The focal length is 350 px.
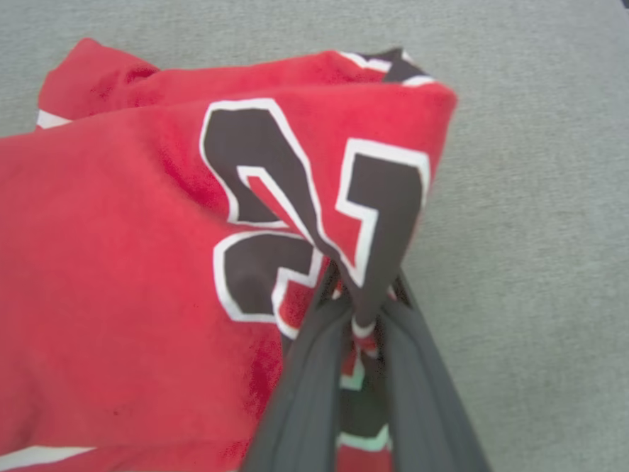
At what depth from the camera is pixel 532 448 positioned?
0.14 metres

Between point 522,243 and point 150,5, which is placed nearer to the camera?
point 522,243

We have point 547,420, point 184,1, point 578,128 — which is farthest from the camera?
point 184,1

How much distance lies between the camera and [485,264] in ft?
0.54

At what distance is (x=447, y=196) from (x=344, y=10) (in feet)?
0.41

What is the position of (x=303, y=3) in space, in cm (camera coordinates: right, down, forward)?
(-0.6, -13.5, 20.1)

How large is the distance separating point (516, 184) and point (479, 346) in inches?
3.39

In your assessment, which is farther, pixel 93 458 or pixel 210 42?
pixel 210 42

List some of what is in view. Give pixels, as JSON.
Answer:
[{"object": "fabric", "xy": [120, 267]}]

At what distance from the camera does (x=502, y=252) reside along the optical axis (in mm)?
165

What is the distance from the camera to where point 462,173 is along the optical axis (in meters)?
0.17

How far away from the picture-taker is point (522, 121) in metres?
0.18

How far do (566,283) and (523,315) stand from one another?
29mm

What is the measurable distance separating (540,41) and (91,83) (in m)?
0.24

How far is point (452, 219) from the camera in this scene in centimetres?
17.0

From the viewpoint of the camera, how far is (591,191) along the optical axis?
167mm

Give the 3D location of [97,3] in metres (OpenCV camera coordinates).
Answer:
(-0.126, -0.135, 0.211)

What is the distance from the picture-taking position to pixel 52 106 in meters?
0.17
